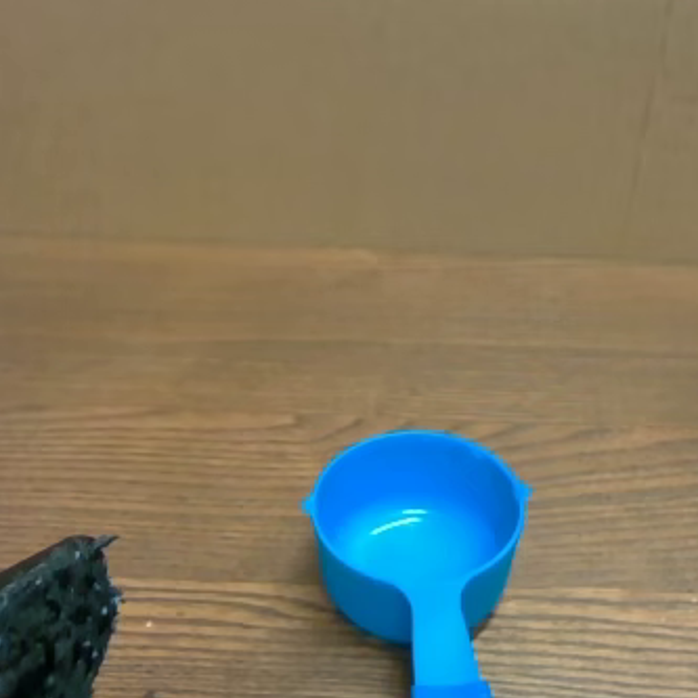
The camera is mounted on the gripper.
Could you estimate how far the blue scoop at [418, 499] is from the fingertips of the gripper?
23.2 cm
